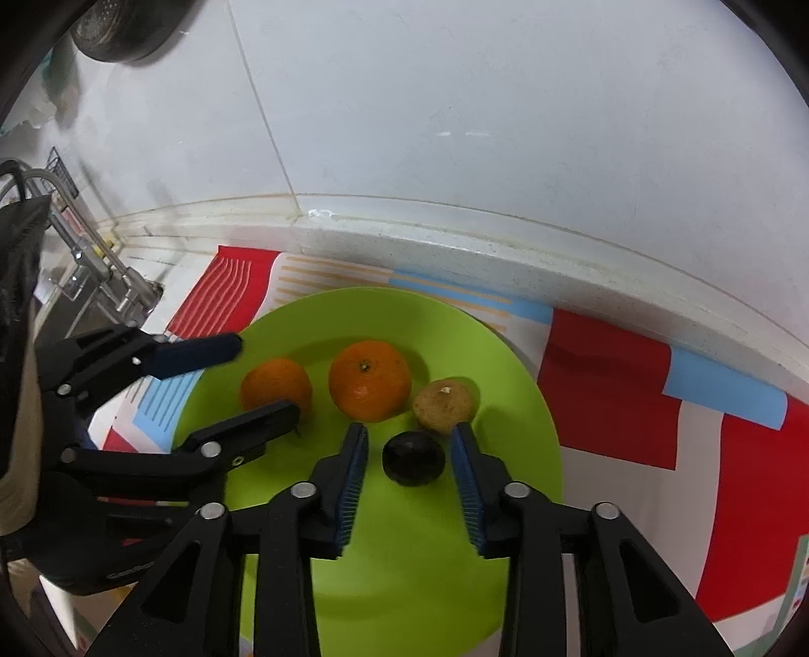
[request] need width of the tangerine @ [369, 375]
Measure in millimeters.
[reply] Roughly 40 mm.
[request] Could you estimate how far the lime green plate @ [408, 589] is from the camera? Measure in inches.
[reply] Roughly 4.4 in.
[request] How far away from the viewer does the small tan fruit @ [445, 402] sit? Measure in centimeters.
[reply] Roughly 13.7 cm.
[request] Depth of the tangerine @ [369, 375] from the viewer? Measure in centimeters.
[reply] Roughly 13.9 cm.
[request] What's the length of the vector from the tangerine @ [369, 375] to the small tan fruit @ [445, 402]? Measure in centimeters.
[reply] Roughly 3.6 cm.
